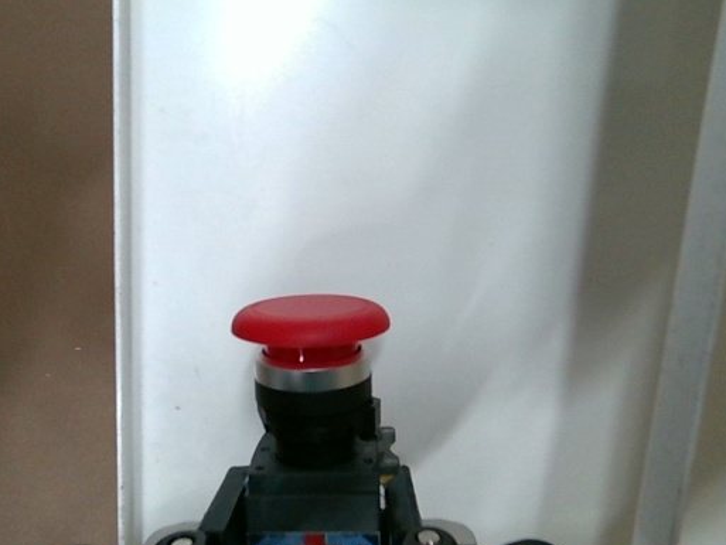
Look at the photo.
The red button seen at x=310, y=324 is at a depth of 13.1 centimeters.
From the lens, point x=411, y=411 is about 20.2 centimeters away.
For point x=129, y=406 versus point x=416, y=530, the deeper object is point x=129, y=406.
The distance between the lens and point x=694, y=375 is 19.3 centimeters.
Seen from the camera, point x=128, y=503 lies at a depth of 18.2 centimeters.
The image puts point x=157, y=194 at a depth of 18.3 centimeters.
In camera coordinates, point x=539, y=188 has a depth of 19.5 centimeters.
